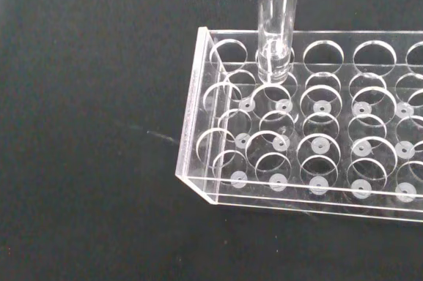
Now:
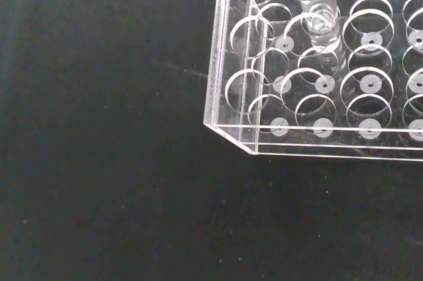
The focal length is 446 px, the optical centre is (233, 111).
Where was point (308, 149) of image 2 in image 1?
[263, 201]
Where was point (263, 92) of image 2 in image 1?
[226, 148]
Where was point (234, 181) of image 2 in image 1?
[194, 229]
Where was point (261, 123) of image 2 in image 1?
[222, 176]
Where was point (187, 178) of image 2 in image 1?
[148, 225]
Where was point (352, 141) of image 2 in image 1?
[304, 196]
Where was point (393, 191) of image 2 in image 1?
[337, 243]
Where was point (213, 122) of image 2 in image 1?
[184, 174]
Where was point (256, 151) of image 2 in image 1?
[216, 201]
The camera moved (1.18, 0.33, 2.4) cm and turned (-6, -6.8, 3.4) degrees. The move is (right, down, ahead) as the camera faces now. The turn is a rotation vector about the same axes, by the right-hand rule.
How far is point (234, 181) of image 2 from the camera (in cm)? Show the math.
In image 1: (194, 229)
Lens distortion: small
Corrected for the turn = (194, 229) rotated by (6, 6.8, -3.4) degrees = (253, 180)
Parallax in x = 253 - 234 = 19 px
Pixels from centre = 253 - 233 = 20 px
Depth = (focal length * move right - pixels from centre * move ahead) / parallax = (446 * 1.18 - 20 * 2.4) / 19 = (526.28 - 48) / 19 = 478.28 / 19 = 25.2 cm
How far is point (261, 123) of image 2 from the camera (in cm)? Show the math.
In image 1: (222, 176)
Lens distortion: small
Corrected for the turn = (222, 176) rotated by (6, 6.8, -3.4) degrees = (277, 128)
Parallax in x = 277 - 261 = 16 px
Pixels from centre = 277 - 233 = 44 px
Depth = (focal length * move right - pixels from centre * move ahead) / parallax = (446 * 1.18 - 44 * 2.4) / 16 = (526.28 - 105.6) / 16 = 420.68 / 16 = 26.3 cm
